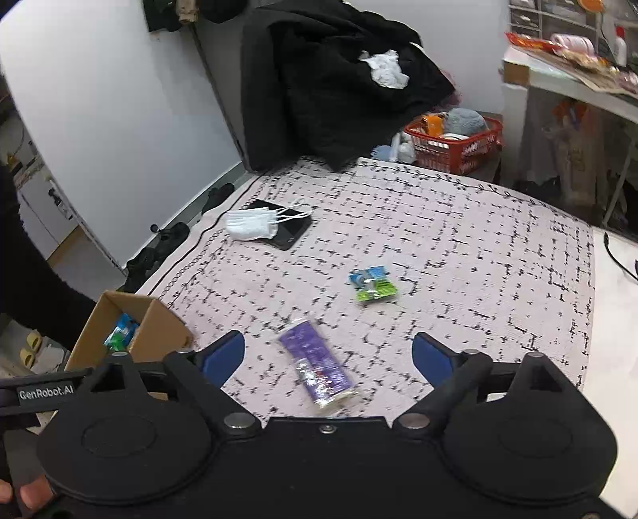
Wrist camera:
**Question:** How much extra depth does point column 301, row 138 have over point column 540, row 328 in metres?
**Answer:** 0.276 metres

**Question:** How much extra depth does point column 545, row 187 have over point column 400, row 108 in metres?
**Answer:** 0.107 metres

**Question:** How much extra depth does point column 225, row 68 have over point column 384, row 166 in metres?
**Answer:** 0.659 metres

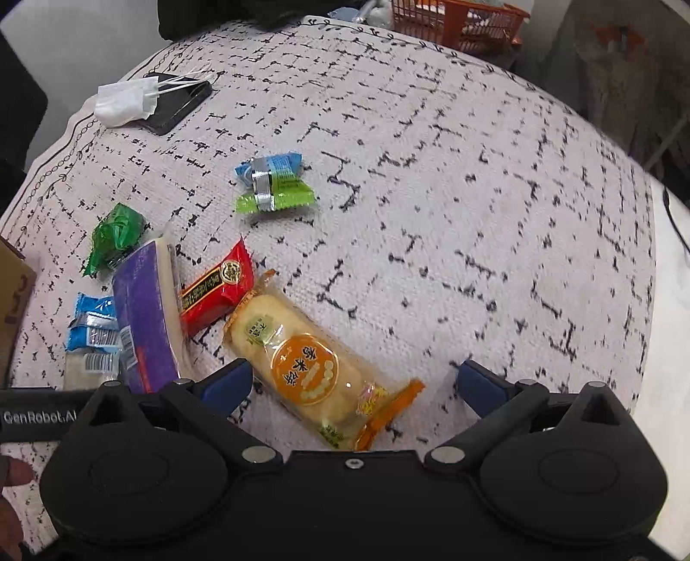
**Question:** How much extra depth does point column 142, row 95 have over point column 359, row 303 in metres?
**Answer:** 0.059 metres

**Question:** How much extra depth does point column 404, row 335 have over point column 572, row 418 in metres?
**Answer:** 0.104 metres

